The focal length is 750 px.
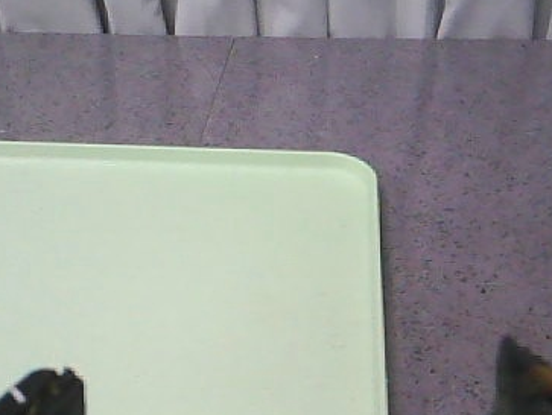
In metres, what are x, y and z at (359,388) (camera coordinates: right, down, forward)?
(0.040, 0.087, 0.359)

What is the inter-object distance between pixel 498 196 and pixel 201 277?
0.679ft

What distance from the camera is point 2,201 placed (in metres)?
0.491

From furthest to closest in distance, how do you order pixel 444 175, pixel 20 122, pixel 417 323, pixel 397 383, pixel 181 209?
pixel 20 122 > pixel 444 175 > pixel 181 209 > pixel 417 323 > pixel 397 383

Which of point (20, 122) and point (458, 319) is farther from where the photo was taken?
point (20, 122)

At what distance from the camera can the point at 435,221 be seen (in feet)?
1.557

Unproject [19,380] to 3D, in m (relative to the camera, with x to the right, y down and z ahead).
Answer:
(-0.125, 0.084, 0.365)

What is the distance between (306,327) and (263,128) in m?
0.227

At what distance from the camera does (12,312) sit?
402 millimetres

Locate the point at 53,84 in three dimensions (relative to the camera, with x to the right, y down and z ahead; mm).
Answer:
(-194, -108, 656)

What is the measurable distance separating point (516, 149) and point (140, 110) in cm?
29.4

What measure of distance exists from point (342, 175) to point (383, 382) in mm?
192

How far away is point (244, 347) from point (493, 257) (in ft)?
0.533

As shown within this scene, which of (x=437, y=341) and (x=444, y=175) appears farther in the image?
(x=444, y=175)

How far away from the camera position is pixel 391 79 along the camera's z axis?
0.652 metres

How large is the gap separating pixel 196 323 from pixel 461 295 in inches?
5.77

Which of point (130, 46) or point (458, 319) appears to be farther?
point (130, 46)

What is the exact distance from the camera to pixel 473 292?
0.418 m

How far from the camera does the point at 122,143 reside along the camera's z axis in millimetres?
563

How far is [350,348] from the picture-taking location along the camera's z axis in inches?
14.99

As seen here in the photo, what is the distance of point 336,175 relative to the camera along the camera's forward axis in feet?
1.683

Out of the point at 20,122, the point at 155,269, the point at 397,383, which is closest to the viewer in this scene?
the point at 397,383

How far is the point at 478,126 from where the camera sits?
1.890 feet
